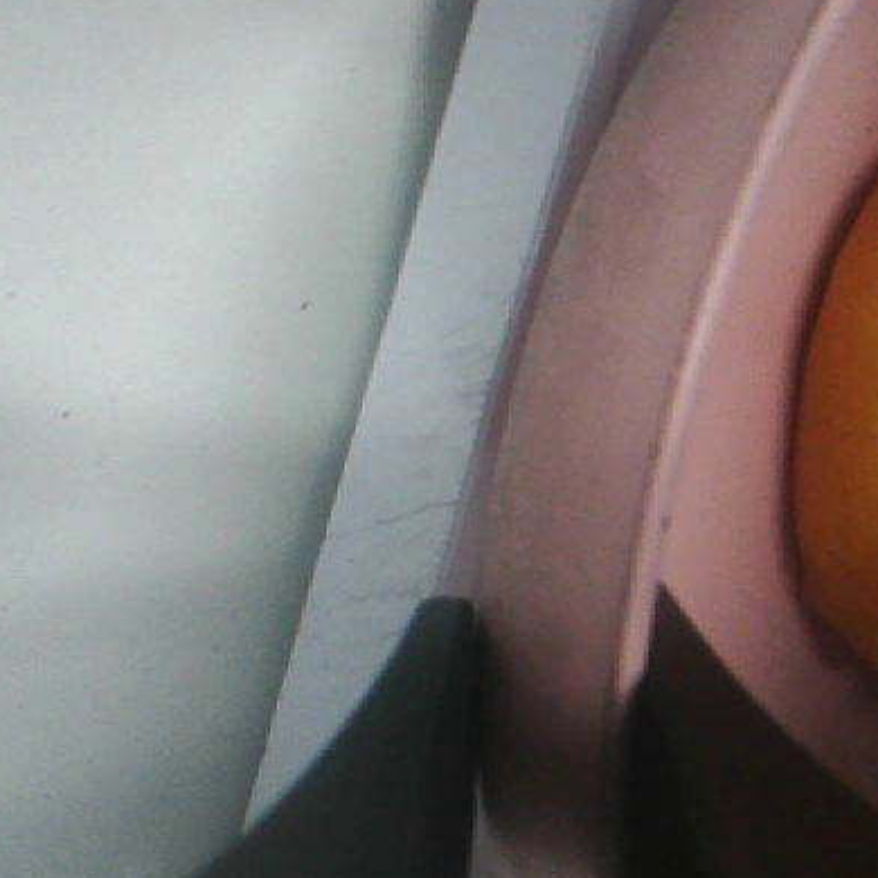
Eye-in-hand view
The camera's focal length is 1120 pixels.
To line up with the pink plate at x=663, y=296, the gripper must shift right.
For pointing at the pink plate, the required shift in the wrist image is up.
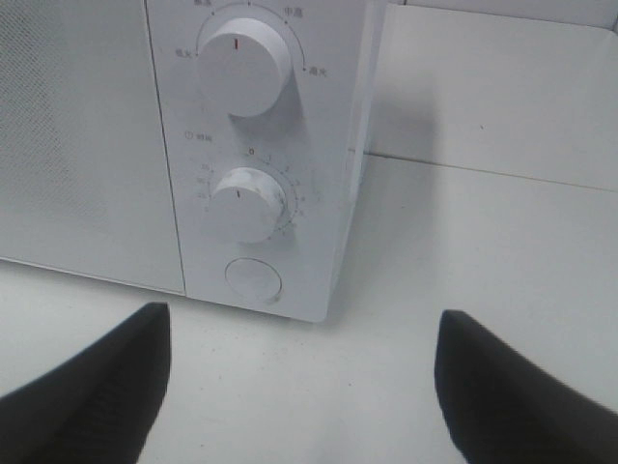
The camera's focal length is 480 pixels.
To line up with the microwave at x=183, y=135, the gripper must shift left.
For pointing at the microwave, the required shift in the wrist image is up.
